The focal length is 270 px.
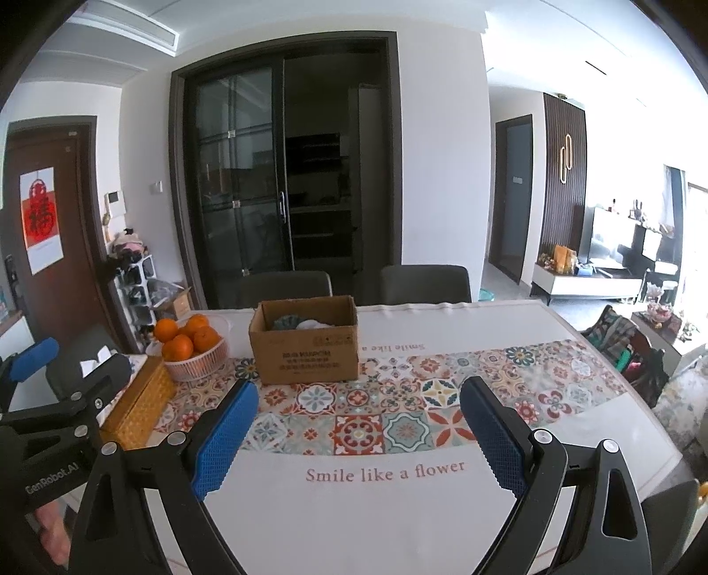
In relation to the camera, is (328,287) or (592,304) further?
(592,304)

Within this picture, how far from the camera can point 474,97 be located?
123.6 centimetres

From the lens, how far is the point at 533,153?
7.267 ft

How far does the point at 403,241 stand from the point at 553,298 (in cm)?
186.6

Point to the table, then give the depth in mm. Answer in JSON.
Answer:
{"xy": [354, 522], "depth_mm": 316}

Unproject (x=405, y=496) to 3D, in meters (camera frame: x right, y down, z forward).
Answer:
(0.077, 0.307, 0.356)

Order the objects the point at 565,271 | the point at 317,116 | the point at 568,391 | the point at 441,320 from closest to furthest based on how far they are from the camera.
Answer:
the point at 568,391 < the point at 441,320 < the point at 565,271 < the point at 317,116

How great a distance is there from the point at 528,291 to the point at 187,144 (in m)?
3.581

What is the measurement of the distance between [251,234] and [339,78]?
99.50 inches

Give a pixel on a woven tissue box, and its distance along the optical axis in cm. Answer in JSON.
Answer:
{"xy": [140, 407], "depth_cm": 41.0}

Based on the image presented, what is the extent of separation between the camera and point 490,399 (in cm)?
8.9

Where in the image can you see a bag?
[620, 341]

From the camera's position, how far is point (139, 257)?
148.2cm

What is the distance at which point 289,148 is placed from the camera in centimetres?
311.7

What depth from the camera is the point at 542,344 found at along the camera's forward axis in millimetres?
692

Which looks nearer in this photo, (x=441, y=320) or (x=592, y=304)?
(x=441, y=320)

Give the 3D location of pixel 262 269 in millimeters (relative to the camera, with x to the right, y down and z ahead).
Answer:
(-687, -252, 1863)

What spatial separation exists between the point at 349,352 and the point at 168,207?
1.817 meters

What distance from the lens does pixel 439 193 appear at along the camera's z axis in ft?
5.052

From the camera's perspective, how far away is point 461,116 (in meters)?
1.305
